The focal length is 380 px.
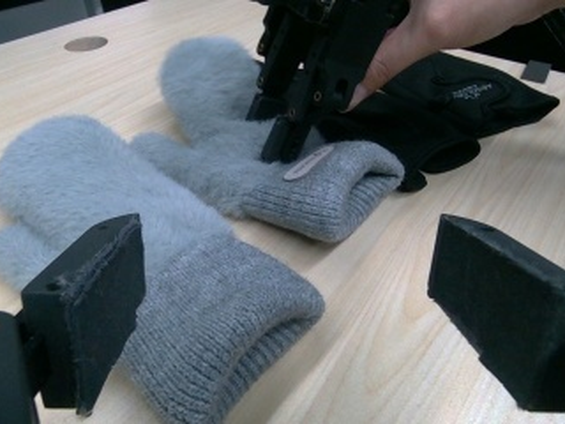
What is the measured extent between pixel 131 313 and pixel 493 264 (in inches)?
3.11

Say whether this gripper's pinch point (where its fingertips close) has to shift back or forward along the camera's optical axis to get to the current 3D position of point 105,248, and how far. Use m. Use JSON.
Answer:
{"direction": "back", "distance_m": 0.037}

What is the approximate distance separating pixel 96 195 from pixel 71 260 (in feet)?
0.494

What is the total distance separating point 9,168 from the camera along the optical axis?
215mm

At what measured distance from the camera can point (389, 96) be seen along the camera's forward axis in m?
0.329

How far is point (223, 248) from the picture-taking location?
0.602ft

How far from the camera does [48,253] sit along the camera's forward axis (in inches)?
7.57

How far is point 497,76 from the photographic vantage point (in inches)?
13.67

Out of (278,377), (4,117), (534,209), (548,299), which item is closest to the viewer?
(548,299)

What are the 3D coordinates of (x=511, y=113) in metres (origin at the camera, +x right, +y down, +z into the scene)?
(0.180, -0.077, 0.315)

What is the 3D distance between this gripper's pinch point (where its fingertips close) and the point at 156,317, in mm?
74

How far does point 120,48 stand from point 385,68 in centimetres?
33.4

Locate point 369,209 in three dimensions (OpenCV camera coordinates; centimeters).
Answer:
(5.0, -0.2, 22.5)

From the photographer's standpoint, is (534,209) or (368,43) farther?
(534,209)

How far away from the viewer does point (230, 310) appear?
150 millimetres

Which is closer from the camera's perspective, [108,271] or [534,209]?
[108,271]

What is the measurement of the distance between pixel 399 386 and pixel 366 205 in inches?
3.78

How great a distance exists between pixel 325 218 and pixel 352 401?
3.27 inches

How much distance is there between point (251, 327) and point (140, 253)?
2.63 inches

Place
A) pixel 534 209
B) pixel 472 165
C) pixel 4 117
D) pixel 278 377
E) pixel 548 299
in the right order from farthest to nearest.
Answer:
pixel 4 117 → pixel 472 165 → pixel 534 209 → pixel 278 377 → pixel 548 299

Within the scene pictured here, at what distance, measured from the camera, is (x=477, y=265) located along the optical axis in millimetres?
85

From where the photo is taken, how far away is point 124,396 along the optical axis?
0.515 feet

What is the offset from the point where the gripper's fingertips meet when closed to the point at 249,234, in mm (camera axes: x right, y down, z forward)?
(-21, 6, 113)

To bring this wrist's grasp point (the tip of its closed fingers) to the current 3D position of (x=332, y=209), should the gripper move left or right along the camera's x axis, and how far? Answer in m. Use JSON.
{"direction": "right", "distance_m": 0.024}

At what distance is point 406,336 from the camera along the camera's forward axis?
0.602ft

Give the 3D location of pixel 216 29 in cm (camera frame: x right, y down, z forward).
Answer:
(-8.3, -22.8, 47.2)

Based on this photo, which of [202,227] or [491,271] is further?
[202,227]
